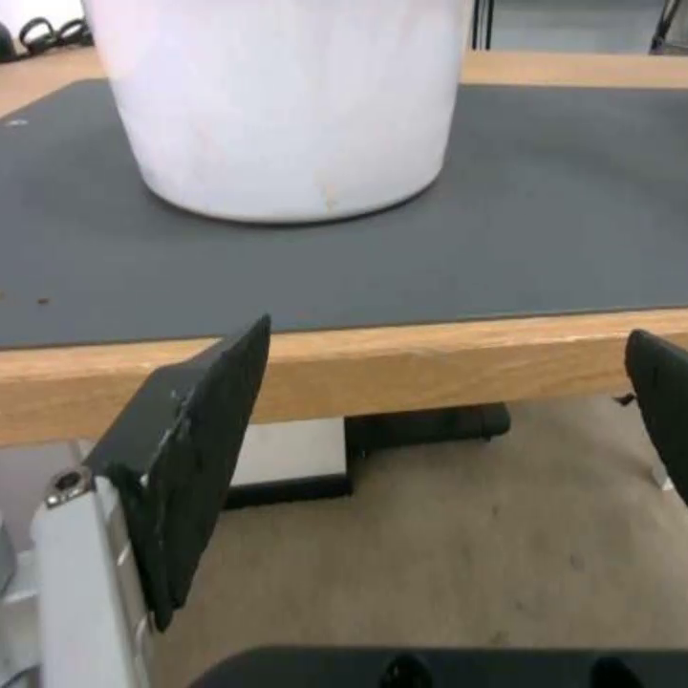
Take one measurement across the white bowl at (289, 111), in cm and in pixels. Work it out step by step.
Actual span ≈ 18.8 cm
Endpoints: (118, 111), (453, 111)
Apparent span = 453 − 118 = 335 px
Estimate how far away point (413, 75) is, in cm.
24.2
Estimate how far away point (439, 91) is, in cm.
26.4
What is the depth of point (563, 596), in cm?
98.8
